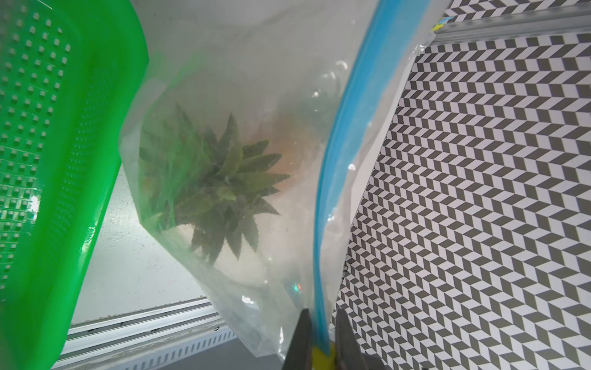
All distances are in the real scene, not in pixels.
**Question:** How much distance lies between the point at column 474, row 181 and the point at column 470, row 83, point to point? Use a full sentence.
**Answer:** From the point at column 474, row 181 to the point at column 470, row 83 it is 23.9 cm.

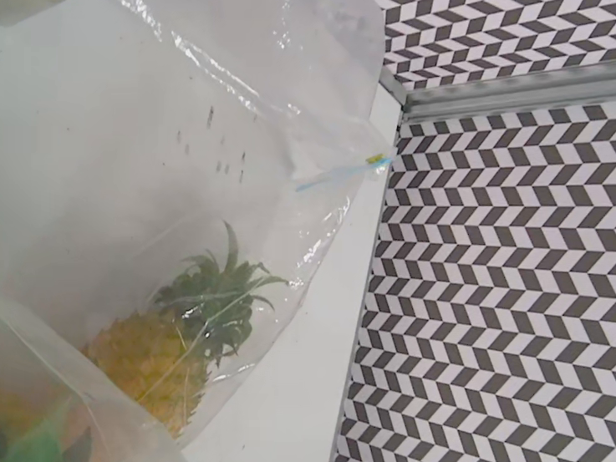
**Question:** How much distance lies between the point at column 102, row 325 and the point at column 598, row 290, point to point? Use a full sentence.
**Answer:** From the point at column 102, row 325 to the point at column 598, row 290 it is 54.0 cm.

